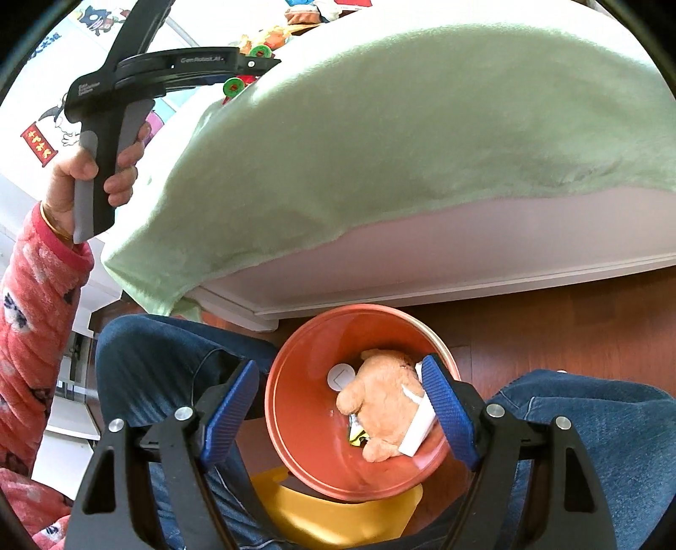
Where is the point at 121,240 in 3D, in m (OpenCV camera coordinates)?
(-0.320, -0.078, 0.275)

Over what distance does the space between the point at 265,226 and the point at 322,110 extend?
14.2 centimetres

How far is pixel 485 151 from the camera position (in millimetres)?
145

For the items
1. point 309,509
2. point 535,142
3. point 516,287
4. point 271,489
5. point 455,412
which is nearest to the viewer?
point 455,412

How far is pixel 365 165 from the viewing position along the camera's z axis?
0.176 metres

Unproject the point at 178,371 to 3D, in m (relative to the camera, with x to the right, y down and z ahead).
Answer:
(-0.209, 0.100, 0.280)

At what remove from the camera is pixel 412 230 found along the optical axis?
0.270 meters

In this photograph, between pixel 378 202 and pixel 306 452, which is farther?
pixel 306 452

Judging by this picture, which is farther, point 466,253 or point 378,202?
point 466,253

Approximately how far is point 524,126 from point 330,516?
18.03 inches

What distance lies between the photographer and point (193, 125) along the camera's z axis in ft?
0.730

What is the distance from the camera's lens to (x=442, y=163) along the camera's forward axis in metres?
0.164

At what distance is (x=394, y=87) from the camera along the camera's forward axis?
11.5cm

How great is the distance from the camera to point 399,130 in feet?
0.471

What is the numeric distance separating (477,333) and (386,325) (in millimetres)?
254

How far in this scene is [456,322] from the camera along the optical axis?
490 mm

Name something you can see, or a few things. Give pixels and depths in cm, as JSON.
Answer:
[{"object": "tan plush bear", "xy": [380, 411], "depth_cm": 33.4}, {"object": "orange round plastic bin", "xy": [304, 444], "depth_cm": 31.8}, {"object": "wooden floor", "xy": [549, 322], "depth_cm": 40.0}]

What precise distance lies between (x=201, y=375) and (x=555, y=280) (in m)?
0.586
